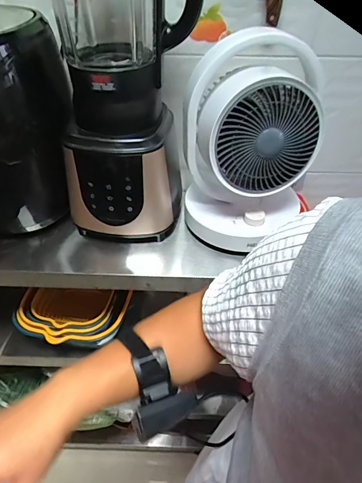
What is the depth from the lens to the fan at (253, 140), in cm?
55.6
